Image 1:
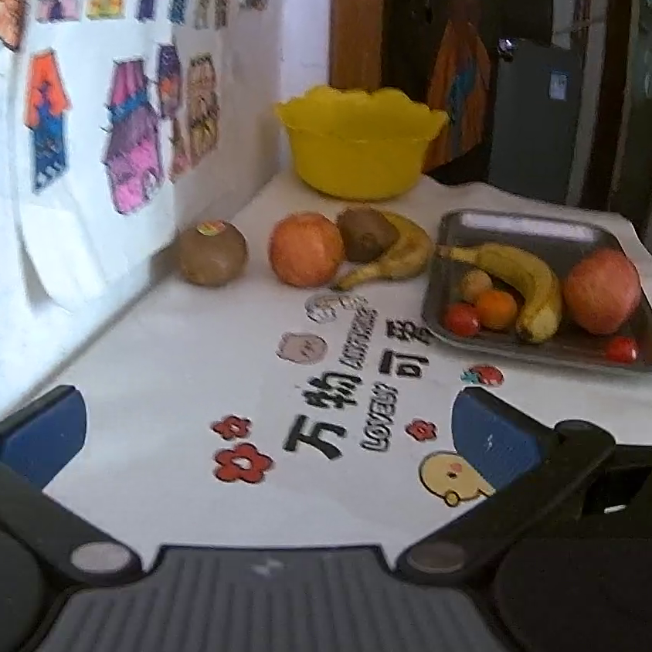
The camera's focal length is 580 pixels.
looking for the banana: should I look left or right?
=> right
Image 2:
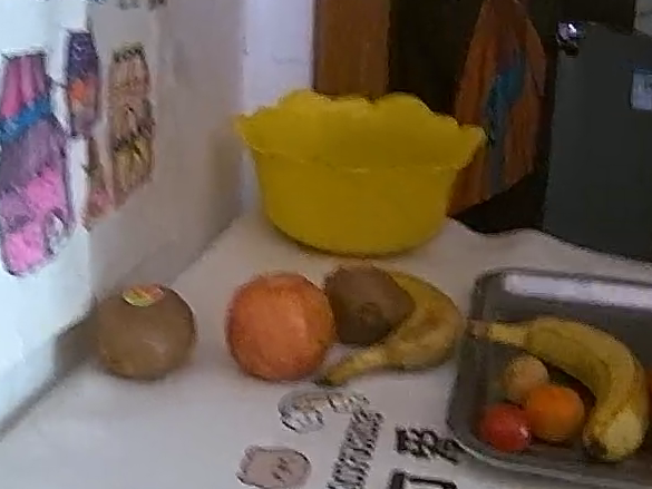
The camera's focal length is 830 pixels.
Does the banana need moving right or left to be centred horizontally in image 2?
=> left
